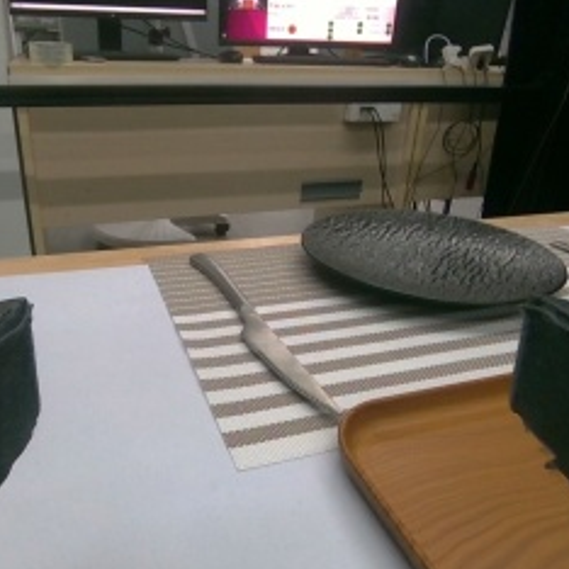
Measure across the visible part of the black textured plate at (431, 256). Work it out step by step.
Physical size ~ 20.0 cm
Opposite edges: (302, 237), (564, 277)
Size in pixels = sqrt((564 - 302)**2 + (277 - 237)**2) = 265 px
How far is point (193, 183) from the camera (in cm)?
151.6
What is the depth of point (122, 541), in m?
0.20
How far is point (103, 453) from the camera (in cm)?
24.3
